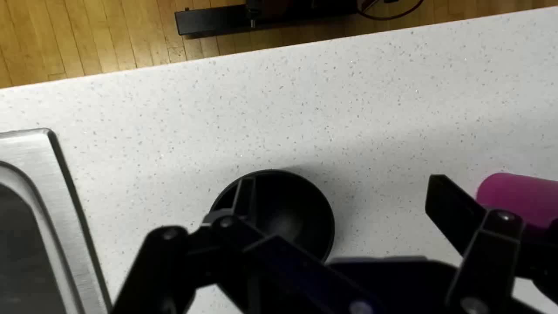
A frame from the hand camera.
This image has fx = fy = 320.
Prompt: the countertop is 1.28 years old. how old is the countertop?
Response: the countertop is 1.28 years old.

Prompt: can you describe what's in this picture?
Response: a speckled white countertop seen from above, with a round black bowl, a pink object on the right, part of a metal sink on the left, black gripper parts in front and a wood floor behind.

Prompt: Which lies at a shorter distance from the camera: point (440,121) or the wood floor located at (109,43)?
Response: Point (440,121)

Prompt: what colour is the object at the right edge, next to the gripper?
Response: pink, close to magenta

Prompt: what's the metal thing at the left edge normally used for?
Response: it looks like a sink, which is normally used for washing dishes and hands.

Prompt: Compute the depth of point (441,120) in camera coordinates. I need it in centimetres.
Response: 36.3 cm

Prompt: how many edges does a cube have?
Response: 12 edges

